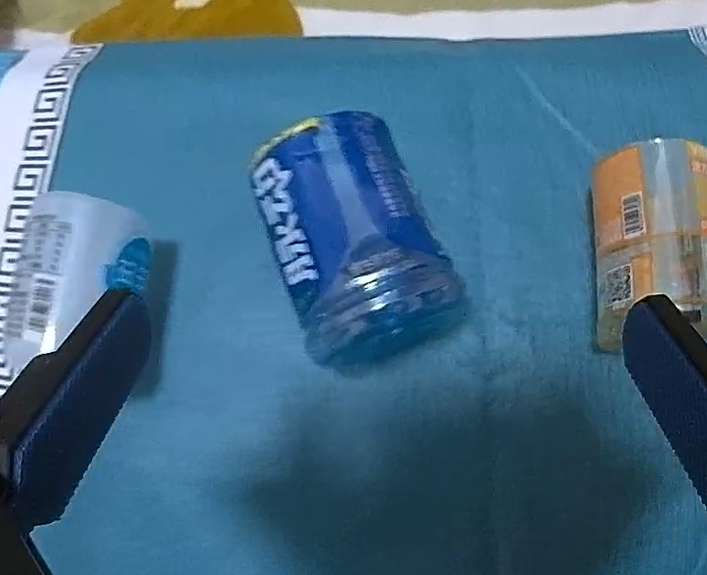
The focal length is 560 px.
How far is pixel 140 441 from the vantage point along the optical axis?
0.24m

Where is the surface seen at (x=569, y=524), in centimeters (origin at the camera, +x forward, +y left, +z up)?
(21.9, -8.9, -10.9)

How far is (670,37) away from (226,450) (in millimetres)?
338

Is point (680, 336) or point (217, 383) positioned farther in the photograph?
point (217, 383)

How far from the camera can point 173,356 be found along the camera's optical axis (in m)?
0.25

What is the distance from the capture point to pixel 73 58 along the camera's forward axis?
0.30 meters

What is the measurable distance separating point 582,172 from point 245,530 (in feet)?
0.75

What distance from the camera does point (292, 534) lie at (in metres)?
0.23

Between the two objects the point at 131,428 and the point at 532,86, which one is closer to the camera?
the point at 131,428

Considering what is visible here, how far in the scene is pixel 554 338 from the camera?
9.38 inches

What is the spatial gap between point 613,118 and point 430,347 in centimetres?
15.1

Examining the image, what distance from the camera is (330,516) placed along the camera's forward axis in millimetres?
228

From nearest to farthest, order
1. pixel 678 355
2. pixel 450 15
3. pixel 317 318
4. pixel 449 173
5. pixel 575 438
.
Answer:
pixel 678 355, pixel 317 318, pixel 575 438, pixel 449 173, pixel 450 15

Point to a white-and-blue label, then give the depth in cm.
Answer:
(75, 271), 20.0 cm

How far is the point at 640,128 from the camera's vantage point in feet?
0.85

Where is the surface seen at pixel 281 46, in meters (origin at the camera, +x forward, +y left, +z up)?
(0.294, 0.042, 0.134)

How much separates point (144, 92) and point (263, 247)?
0.12 metres

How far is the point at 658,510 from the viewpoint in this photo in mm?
215
